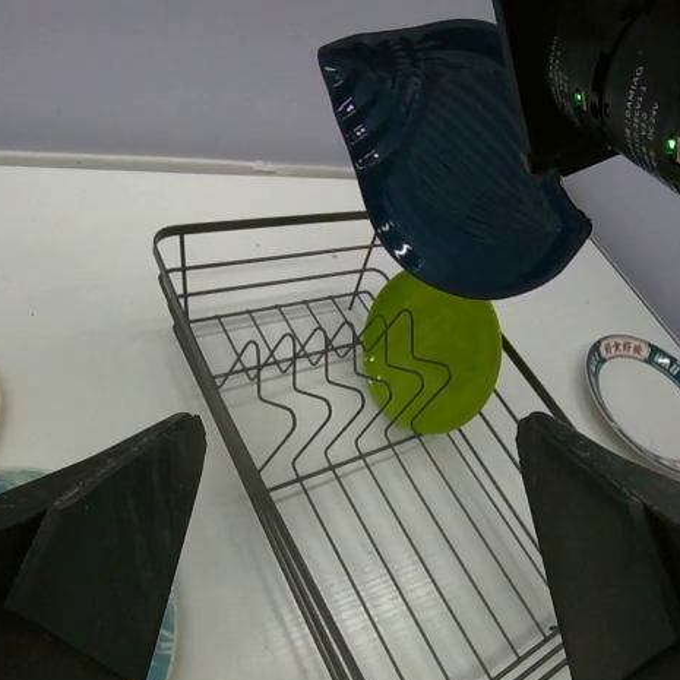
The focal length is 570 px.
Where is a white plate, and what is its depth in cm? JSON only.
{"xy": [650, 395], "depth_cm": 68.9}
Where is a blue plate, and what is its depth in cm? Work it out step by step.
Location: (423, 95)
Edges: (390, 33), (515, 294)
Apparent span = sqrt((515 - 390)^2 + (294 - 33)^2) = 289 px
Actual span: about 17.4 cm
Distance from the camera = focal length * actual span / apparent span = 570 * 17.4 / 289 = 34.3 cm
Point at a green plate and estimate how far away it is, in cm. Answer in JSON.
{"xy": [435, 383], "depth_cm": 49.4}
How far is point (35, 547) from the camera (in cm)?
7.9
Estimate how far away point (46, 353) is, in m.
0.45
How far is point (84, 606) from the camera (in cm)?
9.1
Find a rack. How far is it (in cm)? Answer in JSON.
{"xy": [399, 530], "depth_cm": 45.6}
